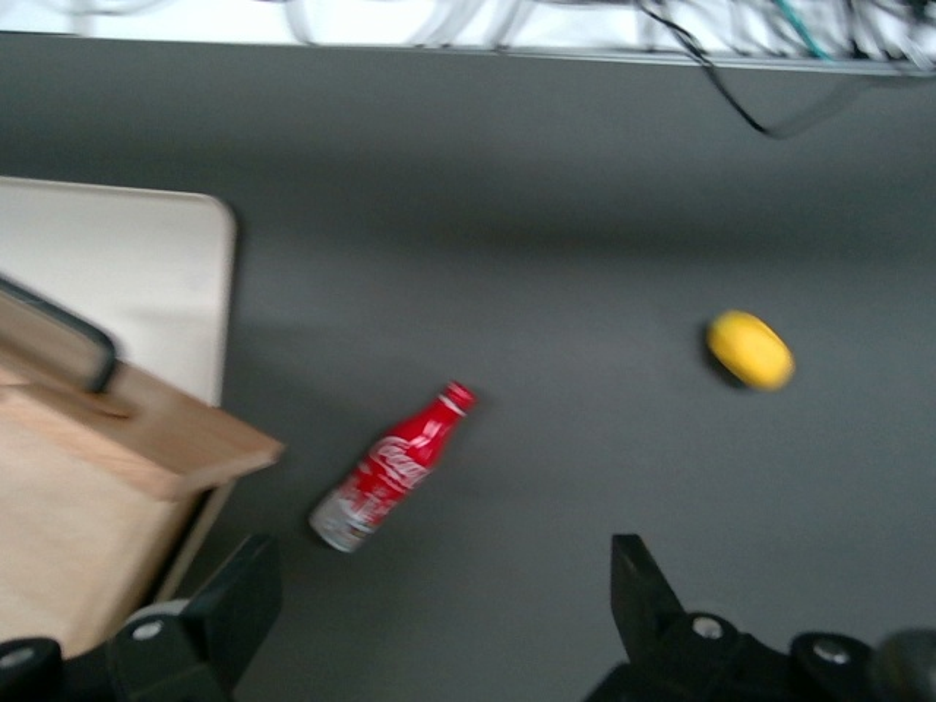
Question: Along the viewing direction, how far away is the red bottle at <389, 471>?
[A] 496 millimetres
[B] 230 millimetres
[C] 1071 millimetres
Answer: A

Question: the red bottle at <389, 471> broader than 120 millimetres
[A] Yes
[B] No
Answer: B

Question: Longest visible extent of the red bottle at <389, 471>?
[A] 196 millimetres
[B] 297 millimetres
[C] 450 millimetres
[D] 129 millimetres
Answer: A

